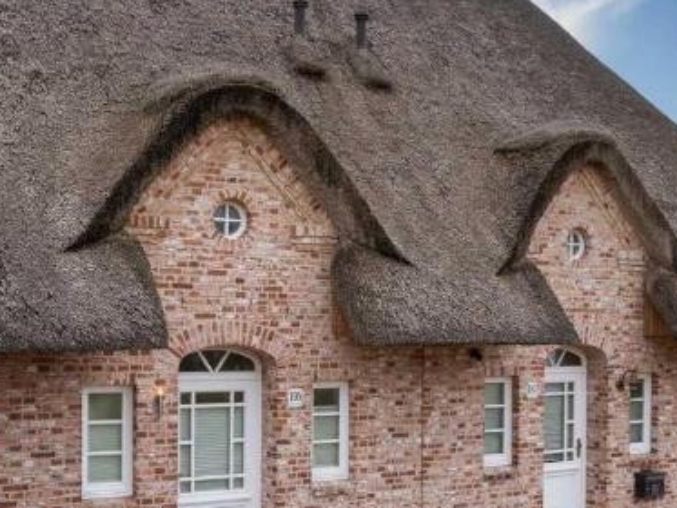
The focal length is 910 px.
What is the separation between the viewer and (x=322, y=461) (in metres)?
10.0

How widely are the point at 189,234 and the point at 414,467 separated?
3.75m

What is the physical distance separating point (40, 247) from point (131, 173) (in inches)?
42.7

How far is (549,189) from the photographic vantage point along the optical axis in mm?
11047

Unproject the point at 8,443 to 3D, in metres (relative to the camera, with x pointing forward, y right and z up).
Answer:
(8.23, -3.01, -1.74)

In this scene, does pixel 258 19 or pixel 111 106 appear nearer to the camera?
pixel 111 106

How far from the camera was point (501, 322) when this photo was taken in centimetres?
1003

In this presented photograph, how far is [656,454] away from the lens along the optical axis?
41.1ft

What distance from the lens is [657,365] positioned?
12551 millimetres

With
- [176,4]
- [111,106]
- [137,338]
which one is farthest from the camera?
[176,4]

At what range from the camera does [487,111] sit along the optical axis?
1273cm

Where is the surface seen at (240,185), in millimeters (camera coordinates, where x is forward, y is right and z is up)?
(9609, -1019, 684)

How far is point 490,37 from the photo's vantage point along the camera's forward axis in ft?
47.2

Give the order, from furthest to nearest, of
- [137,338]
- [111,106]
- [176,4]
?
[176,4] → [111,106] → [137,338]

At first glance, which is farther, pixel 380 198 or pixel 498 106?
pixel 498 106

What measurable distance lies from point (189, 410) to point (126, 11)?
15.6 feet

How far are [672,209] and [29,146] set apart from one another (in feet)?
28.8

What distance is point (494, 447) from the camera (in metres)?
11.4

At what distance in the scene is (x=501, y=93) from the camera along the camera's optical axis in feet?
43.4

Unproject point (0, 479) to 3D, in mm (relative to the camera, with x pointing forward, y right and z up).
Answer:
(8186, -3077, -2069)

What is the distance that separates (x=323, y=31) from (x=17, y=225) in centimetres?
576

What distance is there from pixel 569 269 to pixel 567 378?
1.54m
